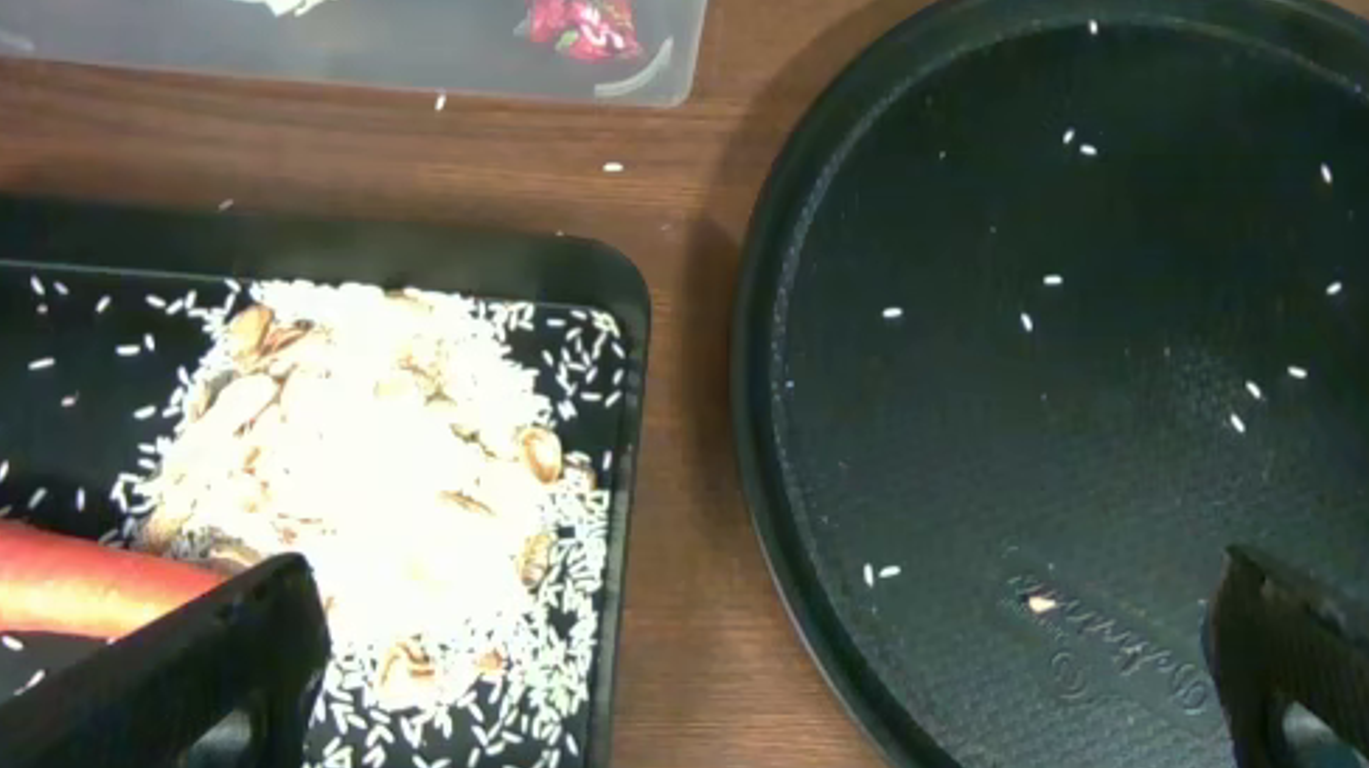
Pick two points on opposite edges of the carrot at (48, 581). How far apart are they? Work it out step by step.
Physical span ≈ 2.8 cm
Edges: (47, 635), (50, 534)
Span in the image = sqrt((50 - 47)^2 + (635 - 534)^2) = 101 px
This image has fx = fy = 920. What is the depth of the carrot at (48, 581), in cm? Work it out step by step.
Depth = focal length * physical span / span in the image = 920 * 2.8 / 101 = 25.5 cm
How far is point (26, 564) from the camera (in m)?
0.255
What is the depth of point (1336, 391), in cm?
34.7
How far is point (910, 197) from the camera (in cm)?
35.7
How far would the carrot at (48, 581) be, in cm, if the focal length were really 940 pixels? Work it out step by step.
Depth = focal length * physical span / span in the image = 940 * 2.8 / 101 = 26.1 cm
